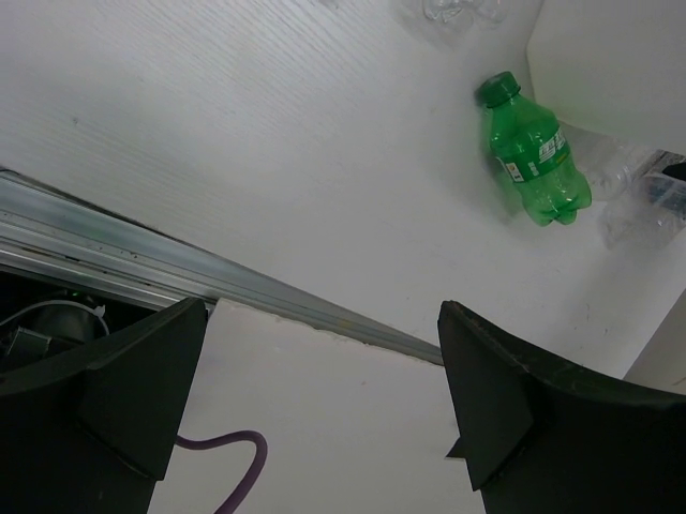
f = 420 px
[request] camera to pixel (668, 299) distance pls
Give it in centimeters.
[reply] 70.8 centimeters
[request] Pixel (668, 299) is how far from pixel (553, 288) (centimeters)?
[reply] 31.7 centimeters
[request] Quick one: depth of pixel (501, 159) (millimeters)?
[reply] 406 millimeters
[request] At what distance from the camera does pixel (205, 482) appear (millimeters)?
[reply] 426 millimeters
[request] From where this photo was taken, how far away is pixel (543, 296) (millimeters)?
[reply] 555 millimeters
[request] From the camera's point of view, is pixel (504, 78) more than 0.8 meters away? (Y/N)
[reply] N
